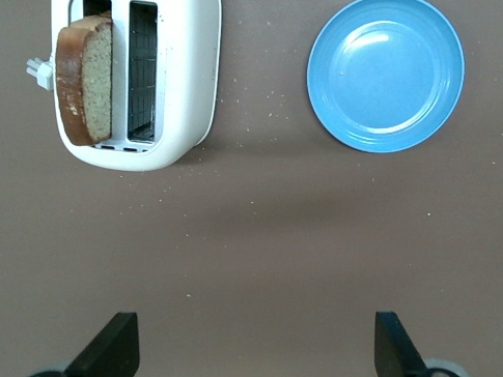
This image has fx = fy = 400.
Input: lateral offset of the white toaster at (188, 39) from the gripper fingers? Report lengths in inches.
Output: The sideways correction needed to align the end effector with the white toaster at (188, 39) is 3.1 inches left.
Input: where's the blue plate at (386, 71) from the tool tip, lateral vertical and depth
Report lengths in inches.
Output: Getting the fingertips onto the blue plate at (386, 71) requires moving 5.6 inches right, 6.2 inches up and 14.7 inches forward.
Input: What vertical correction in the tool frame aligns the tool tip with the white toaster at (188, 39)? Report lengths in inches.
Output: In the gripper frame, the white toaster at (188, 39)'s up/down displacement from the approach line is 6.4 inches up.
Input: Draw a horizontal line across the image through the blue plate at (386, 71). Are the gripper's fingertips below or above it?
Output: The gripper's fingertips appear below the blue plate at (386, 71) in the image.
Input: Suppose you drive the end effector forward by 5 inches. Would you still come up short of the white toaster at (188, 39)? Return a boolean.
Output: True
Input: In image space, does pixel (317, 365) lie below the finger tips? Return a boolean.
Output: True.
